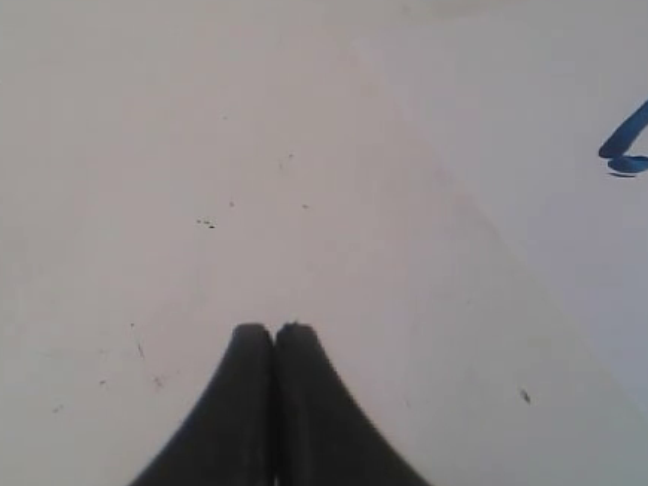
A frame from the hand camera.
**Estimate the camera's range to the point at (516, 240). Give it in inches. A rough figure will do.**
About 12 inches

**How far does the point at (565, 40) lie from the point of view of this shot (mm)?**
About 418 millimeters

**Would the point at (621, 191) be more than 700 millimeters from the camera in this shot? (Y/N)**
N

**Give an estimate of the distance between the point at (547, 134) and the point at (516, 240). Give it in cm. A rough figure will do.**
About 7 centimeters

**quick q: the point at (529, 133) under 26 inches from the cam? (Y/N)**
Y

